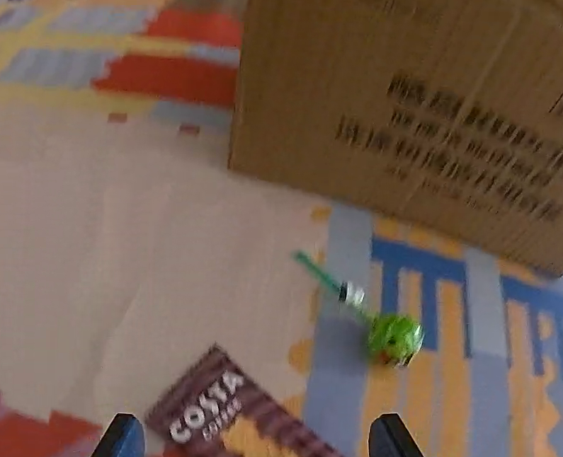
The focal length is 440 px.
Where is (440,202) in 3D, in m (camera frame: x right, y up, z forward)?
(0.087, 0.017, 0.230)

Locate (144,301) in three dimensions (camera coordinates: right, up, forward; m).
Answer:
(-0.064, -0.033, 0.193)

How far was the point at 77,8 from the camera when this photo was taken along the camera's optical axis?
374 mm

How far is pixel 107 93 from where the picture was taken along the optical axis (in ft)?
0.933

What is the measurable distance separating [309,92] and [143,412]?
15.8cm

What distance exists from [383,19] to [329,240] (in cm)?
12.0

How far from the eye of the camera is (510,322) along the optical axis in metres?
0.224

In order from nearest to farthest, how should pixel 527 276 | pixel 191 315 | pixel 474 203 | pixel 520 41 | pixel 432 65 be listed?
pixel 520 41, pixel 432 65, pixel 191 315, pixel 474 203, pixel 527 276

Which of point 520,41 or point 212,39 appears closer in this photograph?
point 520,41

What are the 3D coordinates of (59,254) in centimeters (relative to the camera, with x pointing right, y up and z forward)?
(-11.2, -1.0, 20.1)

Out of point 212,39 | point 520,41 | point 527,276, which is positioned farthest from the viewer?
point 212,39

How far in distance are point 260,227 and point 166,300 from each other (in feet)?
0.211

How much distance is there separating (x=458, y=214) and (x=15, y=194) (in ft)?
0.830

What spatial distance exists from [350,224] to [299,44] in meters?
0.107

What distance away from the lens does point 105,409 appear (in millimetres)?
160

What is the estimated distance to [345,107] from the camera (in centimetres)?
19.7

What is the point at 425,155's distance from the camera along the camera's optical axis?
207mm

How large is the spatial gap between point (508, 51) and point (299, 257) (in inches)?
5.60

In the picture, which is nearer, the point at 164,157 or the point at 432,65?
the point at 432,65

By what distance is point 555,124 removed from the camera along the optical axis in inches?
6.60

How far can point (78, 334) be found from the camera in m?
0.177

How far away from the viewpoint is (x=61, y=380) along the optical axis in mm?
163
